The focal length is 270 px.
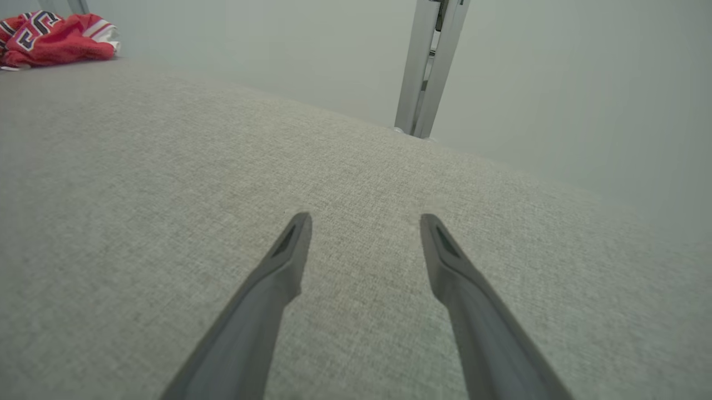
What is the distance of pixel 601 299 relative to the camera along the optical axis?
0.420ft

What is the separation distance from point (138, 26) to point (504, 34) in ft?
2.93

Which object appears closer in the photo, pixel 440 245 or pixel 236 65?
pixel 440 245

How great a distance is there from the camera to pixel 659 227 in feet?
0.63

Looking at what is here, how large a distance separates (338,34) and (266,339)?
56.5 cm

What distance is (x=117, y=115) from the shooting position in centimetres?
21.8

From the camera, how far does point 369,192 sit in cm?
17.2

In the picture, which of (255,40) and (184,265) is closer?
(184,265)

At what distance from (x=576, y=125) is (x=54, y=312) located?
0.60m

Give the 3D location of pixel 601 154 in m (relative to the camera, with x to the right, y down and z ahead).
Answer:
(0.409, -0.075, 0.442)

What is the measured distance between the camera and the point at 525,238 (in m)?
0.16

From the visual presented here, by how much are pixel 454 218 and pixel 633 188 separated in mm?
502

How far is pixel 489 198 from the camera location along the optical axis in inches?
7.35

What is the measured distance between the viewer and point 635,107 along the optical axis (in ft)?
1.27

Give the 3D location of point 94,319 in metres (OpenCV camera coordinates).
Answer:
(-0.095, 0.044, 0.097)

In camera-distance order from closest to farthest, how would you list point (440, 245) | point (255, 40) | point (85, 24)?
point (440, 245)
point (85, 24)
point (255, 40)

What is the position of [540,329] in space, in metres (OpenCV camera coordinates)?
(0.077, 0.054, 0.112)

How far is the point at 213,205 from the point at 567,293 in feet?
0.60

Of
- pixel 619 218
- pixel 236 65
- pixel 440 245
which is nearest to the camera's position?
pixel 440 245

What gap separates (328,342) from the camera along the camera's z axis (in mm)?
99

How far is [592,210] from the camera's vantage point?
0.648 ft

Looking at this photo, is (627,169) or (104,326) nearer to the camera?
(104,326)

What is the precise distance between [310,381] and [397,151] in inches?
7.02
